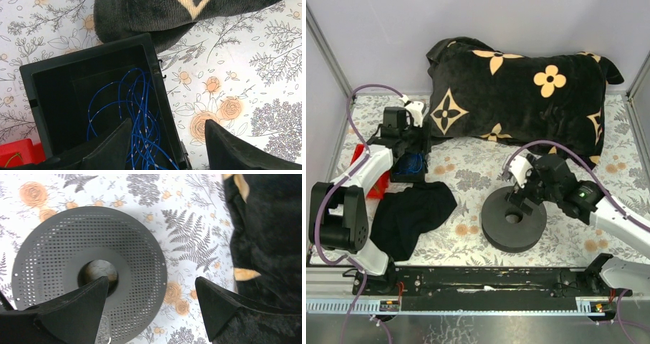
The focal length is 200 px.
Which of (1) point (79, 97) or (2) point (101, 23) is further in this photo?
(1) point (79, 97)

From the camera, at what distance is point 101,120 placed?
259 mm

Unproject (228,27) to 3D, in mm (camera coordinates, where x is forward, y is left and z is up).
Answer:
(259, -100, 75)

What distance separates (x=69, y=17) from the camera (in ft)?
0.89

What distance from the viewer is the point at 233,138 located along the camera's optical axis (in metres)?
0.10

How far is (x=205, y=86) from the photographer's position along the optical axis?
25.6 centimetres

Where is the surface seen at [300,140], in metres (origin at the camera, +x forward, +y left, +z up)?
(0.245, -0.197, -0.073)

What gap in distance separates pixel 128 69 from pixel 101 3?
8.2 cm

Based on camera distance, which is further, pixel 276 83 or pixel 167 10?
pixel 276 83

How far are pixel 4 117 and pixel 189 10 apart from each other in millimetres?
257

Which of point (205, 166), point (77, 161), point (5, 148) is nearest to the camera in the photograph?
point (77, 161)

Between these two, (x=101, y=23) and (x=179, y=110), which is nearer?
(x=101, y=23)

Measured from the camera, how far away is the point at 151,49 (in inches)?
7.18

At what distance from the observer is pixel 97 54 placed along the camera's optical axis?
0.19 metres

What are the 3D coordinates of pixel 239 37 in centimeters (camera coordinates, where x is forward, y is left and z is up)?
(25.7, -11.6, 6.3)

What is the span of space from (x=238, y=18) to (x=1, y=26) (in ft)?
0.98

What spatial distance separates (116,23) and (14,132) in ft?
0.63

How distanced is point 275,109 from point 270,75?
0.04m

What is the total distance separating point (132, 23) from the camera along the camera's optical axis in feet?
0.69

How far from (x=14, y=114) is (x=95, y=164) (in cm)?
24.0

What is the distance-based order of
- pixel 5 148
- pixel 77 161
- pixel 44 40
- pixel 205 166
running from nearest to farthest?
pixel 77 161
pixel 5 148
pixel 205 166
pixel 44 40

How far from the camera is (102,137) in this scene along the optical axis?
4.20 inches

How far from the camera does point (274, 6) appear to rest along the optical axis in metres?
0.26
